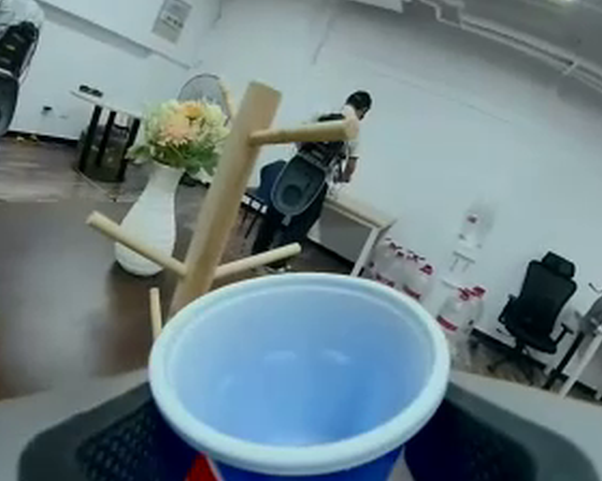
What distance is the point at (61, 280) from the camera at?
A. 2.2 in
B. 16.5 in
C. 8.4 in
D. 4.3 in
B
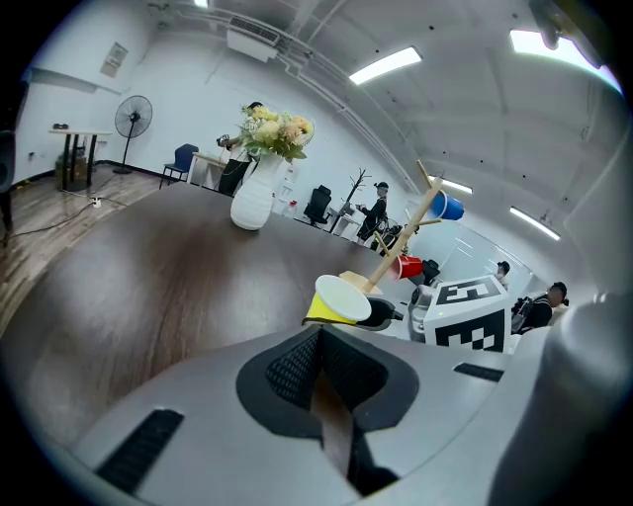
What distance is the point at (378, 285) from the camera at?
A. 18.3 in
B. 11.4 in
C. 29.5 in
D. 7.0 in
A
